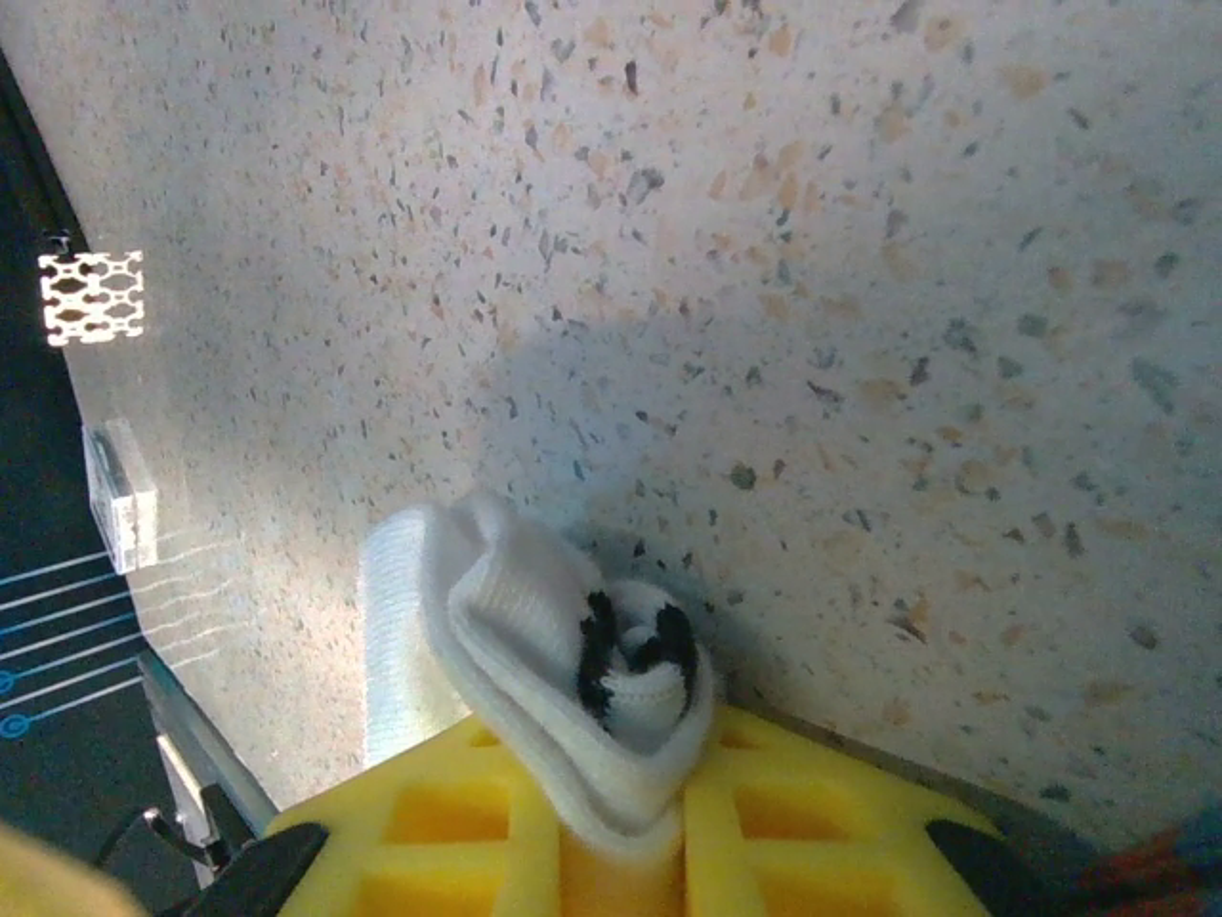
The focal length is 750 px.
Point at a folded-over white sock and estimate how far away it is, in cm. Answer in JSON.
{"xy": [583, 669], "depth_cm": 7.7}
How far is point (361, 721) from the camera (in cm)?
21.6
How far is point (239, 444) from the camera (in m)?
0.239
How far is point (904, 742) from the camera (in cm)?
8.1
